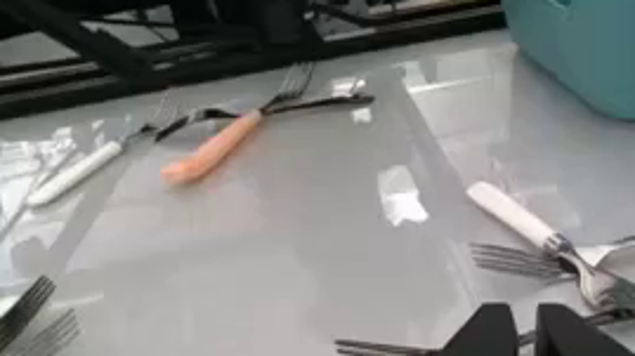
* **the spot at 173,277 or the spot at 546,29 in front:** The spot at 173,277.
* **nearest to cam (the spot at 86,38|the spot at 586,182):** The spot at 586,182.
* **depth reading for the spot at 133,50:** 29.5 inches.
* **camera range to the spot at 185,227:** 19.3 inches.
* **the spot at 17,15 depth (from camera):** 28.4 inches.
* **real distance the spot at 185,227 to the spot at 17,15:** 13.3 inches.
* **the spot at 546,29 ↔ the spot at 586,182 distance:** 6.0 inches.
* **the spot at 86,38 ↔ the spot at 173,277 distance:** 14.6 inches.
